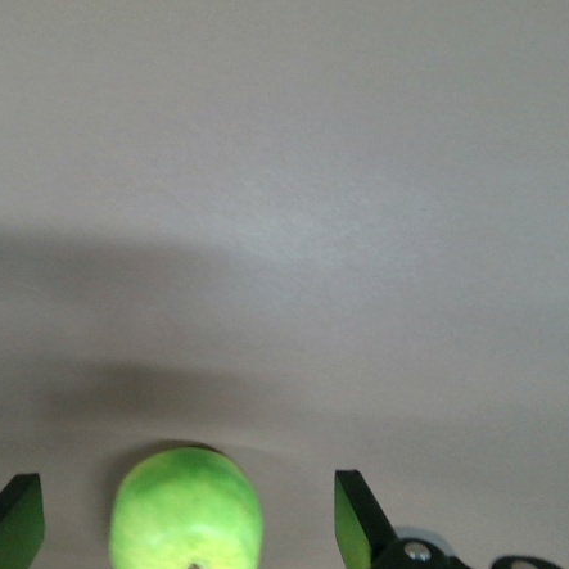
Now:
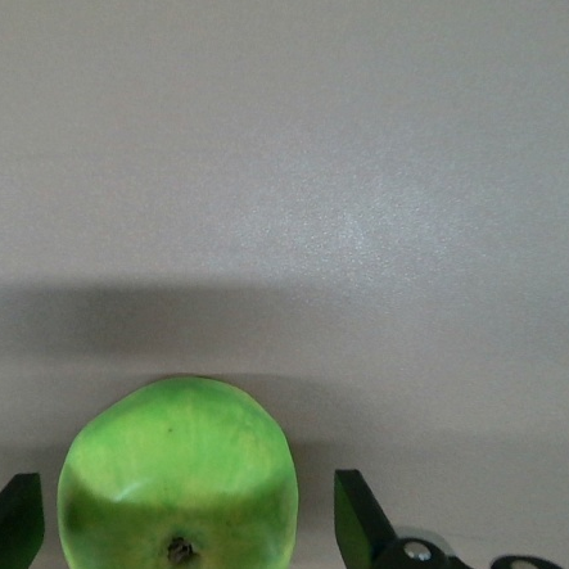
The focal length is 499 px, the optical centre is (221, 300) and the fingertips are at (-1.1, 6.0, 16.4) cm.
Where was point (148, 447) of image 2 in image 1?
[182, 509]
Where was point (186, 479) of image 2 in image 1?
[203, 530]
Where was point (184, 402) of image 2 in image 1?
[203, 479]
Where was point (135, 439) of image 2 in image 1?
[174, 502]
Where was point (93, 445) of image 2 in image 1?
[145, 505]
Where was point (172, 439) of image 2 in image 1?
[197, 506]
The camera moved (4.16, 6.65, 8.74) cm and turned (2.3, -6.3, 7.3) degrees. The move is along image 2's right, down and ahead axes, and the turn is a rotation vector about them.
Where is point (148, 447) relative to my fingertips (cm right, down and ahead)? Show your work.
Match in image 1: (182, 509)
Lens distortion: small
With the camera's turn undone = (182, 509) rotated by (-2.3, 6.3, -7.3) degrees = (265, 533)
Disparity in x = 265 − 148 = 117 px
Pixels from centre = 265 − 221 = 44 px
Depth = (focal length × move right − pixels from centre × move ahead) ÷ disparity = (499 × 4.16 − 44 × 8.74) ÷ 117 = (2075.84 − 384.56) ÷ 117 = 1691.28 ÷ 117 = 14.5 cm
Right of the camera = (x − centre x) × depth ÷ focal length = (148 − 221) × 14.5 ÷ 499 = -2.1 cm
Down from the camera = (y − centre y) × depth ÷ focal length = (447 − 300) × 14.5 ÷ 499 = 4.3 cm
Offset = (right, down, depth) − fingertips = (-2.1, 4.3, 14.5) − (-1.1, 6.0, 16.4) = (-1.0, -1.7, -1.9) cm
Would the fingertips close on that exact spot? no
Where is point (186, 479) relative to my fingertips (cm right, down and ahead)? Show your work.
Match in image 1: (203, 530)
Lens distortion: small
With the camera's turn undone = (203, 530) rotated by (-2.3, 6.3, -7.3) degrees = (289, 553)
Disparity in x = 289 − 186 = 103 px
Pixels from centre = 289 − 221 = 68 px
Depth = (focal length × move right − pixels from centre × move ahead) ÷ disparity = (499 × 4.16 − 68 × 8.74) ÷ 103 = (2075.84 − 594.32) ÷ 103 = 1481.52 ÷ 103 = 14.4 cm
Right of the camera = (x − centre x) × depth ÷ focal length = (186 − 221) × 14.4 ÷ 499 = -1.0 cm
Down from the camera = (y − centre y) × depth ÷ focal length = (479 − 300) × 14.4 ÷ 499 = 5.2 cm
Offset = (right, down, depth) − fingertips = (-1.0, 5.2, 14.4) − (-1.1, 6.0, 16.4) = (0.1, -0.8, -2.0) cm
Would the fingertips close on that exact spot? yes
